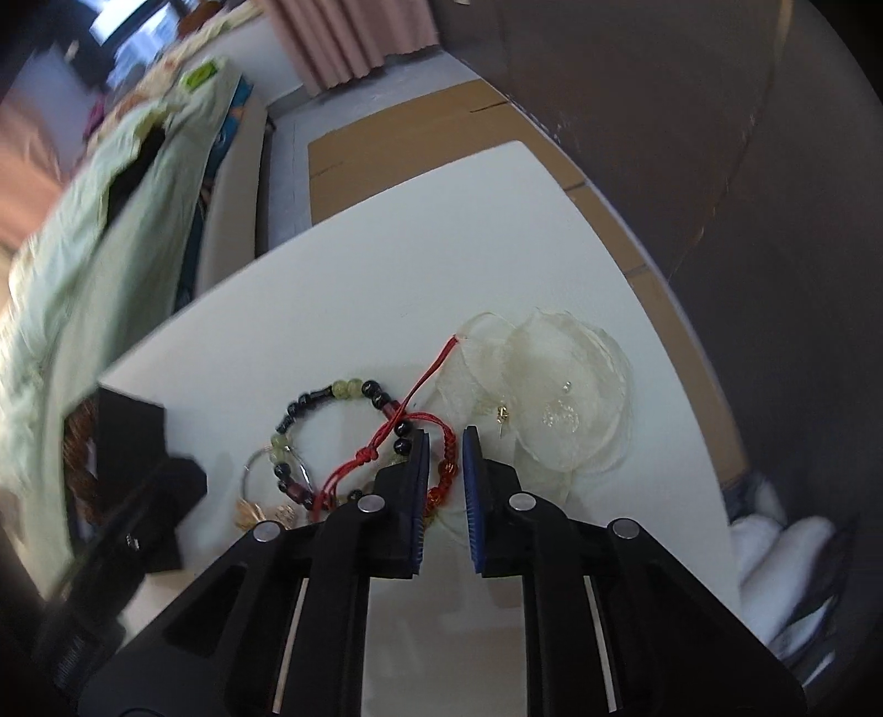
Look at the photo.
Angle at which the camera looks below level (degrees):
68
